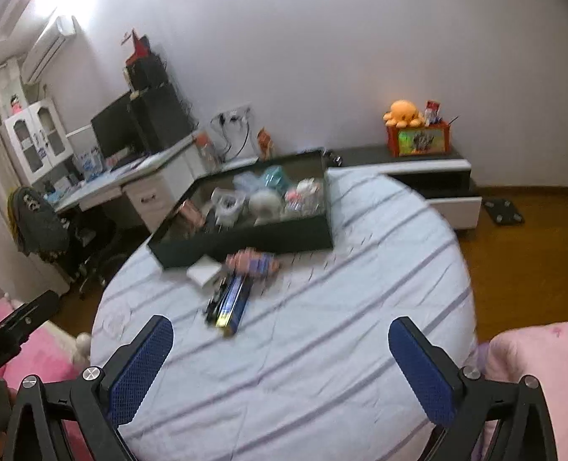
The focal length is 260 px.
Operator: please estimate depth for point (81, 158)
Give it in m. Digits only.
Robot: 1.8
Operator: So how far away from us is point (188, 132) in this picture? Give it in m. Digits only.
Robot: 1.4
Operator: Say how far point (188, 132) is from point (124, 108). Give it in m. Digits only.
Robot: 0.5
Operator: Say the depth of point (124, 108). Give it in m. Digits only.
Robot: 1.3
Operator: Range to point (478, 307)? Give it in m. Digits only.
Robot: 0.8
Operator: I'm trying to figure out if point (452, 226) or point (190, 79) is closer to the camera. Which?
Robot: point (452, 226)
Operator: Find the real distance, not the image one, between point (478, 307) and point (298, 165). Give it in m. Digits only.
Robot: 1.0
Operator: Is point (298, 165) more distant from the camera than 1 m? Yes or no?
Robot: No.
